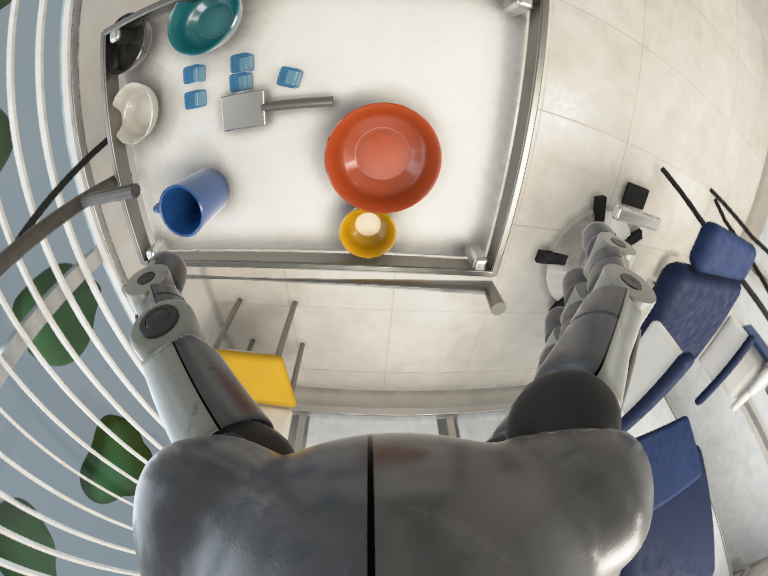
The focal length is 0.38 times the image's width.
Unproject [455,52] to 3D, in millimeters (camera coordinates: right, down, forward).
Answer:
(96, -315, 296)

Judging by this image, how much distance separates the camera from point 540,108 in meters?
1.021

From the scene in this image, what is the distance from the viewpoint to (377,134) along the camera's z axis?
1.194ft

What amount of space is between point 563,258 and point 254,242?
157.2 centimetres

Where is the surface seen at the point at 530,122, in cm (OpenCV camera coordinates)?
(19.1, -21.6, 30.7)

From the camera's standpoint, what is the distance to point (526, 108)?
11.92 inches

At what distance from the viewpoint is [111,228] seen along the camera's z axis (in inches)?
29.84

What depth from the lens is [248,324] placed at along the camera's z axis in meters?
1.777

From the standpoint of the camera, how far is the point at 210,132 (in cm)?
34.7

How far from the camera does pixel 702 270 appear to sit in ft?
1.786

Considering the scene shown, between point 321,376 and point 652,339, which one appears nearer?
point 652,339

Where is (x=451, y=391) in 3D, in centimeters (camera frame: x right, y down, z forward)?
(54.8, 84.0, 223.8)

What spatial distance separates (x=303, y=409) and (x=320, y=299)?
0.913 metres

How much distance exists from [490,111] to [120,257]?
1297 millimetres

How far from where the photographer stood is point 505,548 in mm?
19

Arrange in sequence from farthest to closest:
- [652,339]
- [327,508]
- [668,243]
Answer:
[668,243], [652,339], [327,508]

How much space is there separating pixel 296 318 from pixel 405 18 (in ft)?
5.485

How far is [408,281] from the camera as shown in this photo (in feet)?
1.372

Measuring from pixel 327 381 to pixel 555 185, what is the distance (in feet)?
6.580

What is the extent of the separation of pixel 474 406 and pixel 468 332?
682 millimetres

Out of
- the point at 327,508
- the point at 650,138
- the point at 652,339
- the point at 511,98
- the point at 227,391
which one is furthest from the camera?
the point at 650,138

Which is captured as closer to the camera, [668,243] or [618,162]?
[618,162]

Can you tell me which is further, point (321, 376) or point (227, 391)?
point (321, 376)
